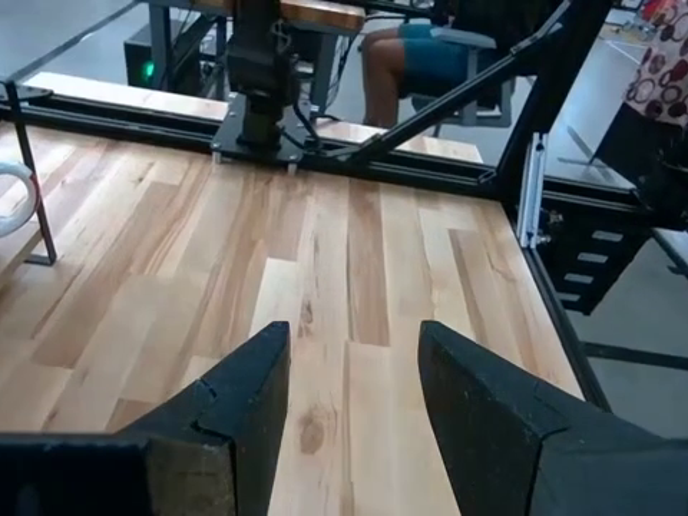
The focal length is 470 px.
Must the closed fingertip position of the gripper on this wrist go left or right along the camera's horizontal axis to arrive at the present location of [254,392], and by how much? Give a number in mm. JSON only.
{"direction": "left", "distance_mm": 18}

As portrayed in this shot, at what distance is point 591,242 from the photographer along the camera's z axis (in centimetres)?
73.3

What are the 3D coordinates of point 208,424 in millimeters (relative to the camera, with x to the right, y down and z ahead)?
(-18, 22, 60)

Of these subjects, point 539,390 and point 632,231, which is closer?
point 539,390

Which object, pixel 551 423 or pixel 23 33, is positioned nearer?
pixel 551 423

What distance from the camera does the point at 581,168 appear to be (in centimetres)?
299.2

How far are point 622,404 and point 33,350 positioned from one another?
1.755 m

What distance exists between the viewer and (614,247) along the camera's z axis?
0.735 meters

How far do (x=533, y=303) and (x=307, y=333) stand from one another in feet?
0.881

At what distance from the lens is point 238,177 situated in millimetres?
629

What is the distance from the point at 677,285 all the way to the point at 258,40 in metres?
2.377

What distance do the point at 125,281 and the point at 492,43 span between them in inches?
72.74

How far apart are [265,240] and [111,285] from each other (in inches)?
6.84

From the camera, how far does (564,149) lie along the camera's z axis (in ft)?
10.420

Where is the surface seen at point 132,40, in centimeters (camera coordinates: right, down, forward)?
(-93.2, -95.7, 198.9)

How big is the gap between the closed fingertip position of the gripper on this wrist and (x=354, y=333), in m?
0.345

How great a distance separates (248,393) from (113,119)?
72.1 centimetres

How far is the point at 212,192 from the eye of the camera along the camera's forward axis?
58.8 cm

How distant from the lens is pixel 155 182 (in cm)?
58.2

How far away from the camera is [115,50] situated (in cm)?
333.5

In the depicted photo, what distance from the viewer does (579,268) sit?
2.497 ft

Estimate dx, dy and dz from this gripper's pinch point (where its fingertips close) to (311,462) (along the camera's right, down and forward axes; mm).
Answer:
(-28, 132, 234)

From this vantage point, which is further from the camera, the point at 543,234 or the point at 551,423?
the point at 543,234

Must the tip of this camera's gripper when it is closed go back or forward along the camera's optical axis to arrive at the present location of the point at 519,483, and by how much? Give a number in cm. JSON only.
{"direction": "back", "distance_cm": 4.3}

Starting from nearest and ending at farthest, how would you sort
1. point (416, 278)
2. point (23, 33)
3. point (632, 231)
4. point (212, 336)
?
point (212, 336) < point (416, 278) < point (632, 231) < point (23, 33)

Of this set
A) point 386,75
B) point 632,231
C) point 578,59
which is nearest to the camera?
point 578,59

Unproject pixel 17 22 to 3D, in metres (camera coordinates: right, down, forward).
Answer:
(-2.542, -1.840, 3.457)
